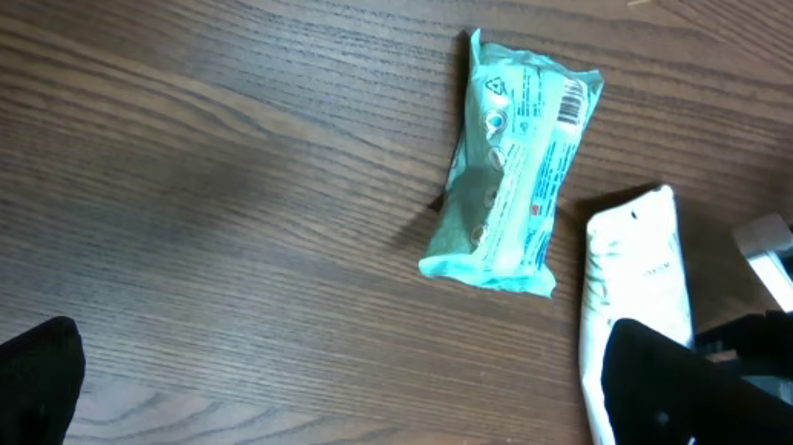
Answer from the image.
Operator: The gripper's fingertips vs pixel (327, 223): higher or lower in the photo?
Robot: In the photo, the gripper's fingertips appear lower than pixel (327, 223).
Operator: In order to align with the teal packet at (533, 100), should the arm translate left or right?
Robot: Should be right.
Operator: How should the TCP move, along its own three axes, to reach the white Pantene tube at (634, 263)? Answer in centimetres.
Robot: Shift 17.4 centimetres to the right, 10.2 centimetres down and 16.3 centimetres forward.
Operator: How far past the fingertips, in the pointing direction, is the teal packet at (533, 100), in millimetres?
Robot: 160 millimetres from the fingertips.
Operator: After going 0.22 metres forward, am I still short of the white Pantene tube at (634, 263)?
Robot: Nope.
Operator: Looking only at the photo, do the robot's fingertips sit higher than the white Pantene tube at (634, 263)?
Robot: Nope.
